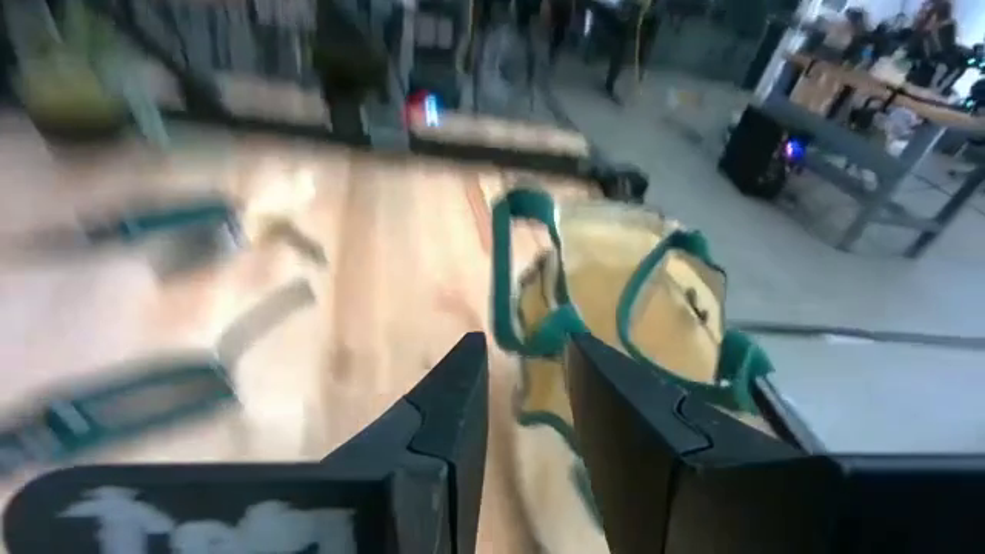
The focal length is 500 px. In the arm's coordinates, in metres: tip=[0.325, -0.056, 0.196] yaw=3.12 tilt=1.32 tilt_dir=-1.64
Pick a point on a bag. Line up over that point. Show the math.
Bag: at (617, 274)
Going straight down, the gripper lands: below the picture
Offset right in the picture ≈ 0.085 m
Offset up in the picture ≈ 0.175 m
Picture right, in the arm's axes = (cos(yaw), sin(yaw)) = (cos(3.12), sin(3.12)) = (-1.000, 0.022)
Picture up, in the arm's axes = (-sin(yaw), cos(yaw)) = (-0.022, -1.000)
Move = offset right × picture right + offset up × picture up = 0.085 × (-1.000, 0.022) + 0.175 × (-0.022, -1.000) = (-0.089, -0.173) m
Target = tip + move = (0.325, -0.056) + (-0.089, -0.173) = (0.236, -0.229) m
Length of the move = √((-0.089)² + (-0.173)²) = 0.195 m
Lined up before the move (within 0.02 m)? 0.195 ≥ 0.02, so no
